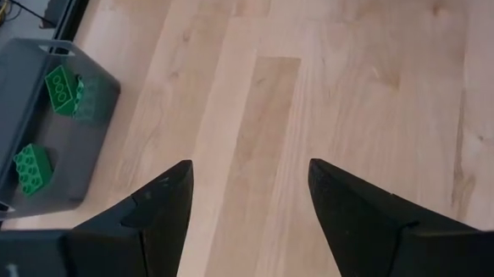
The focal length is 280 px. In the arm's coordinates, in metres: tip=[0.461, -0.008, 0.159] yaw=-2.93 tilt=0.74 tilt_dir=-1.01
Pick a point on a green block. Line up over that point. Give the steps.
Green block: pixel (33, 168)
Where the gripper would land: (288, 202)
Gap right in the picture: about -0.302 m
Gap up in the picture: about 0.045 m
Picture right, in the arm's axes = (cos(yaw), sin(yaw)) = (cos(-2.93), sin(-2.93)) = (-0.978, -0.210)
Picture up, in the arm's axes = (-sin(yaw), cos(yaw)) = (0.210, -0.978)
Move = gap right * picture right + gap up * picture up = -0.302 * (-0.978, -0.210) + 0.045 * (0.210, -0.978) = (0.305, 0.019) m
Target = tip + move = (0.461, -0.008) + (0.305, 0.019) = (0.766, 0.011) m
Length of the move = sqrt(0.305^2 + 0.019^2) = 0.306 m
Lined up before the move (within 0.02 m)? 0.306 >= 0.02, so no
